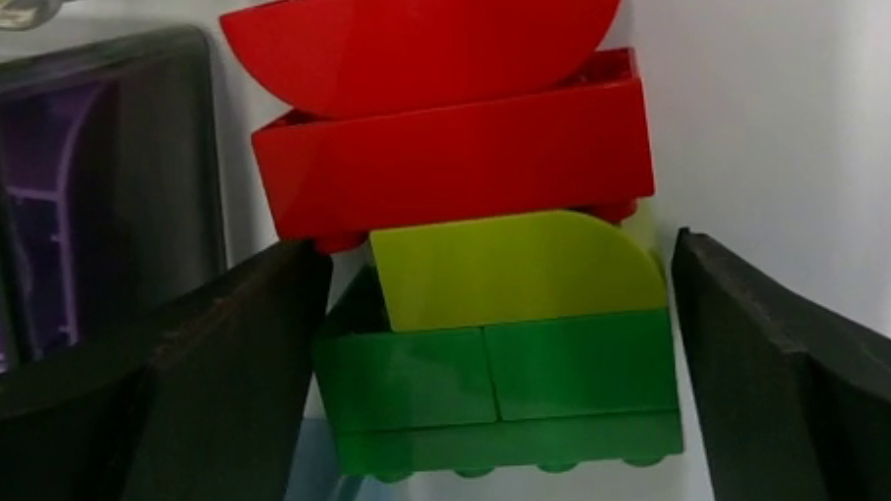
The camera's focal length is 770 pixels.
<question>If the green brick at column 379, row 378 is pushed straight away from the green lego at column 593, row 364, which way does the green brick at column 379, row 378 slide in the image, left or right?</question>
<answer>left</answer>
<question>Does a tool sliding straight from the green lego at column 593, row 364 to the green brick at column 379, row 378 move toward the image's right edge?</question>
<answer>no</answer>
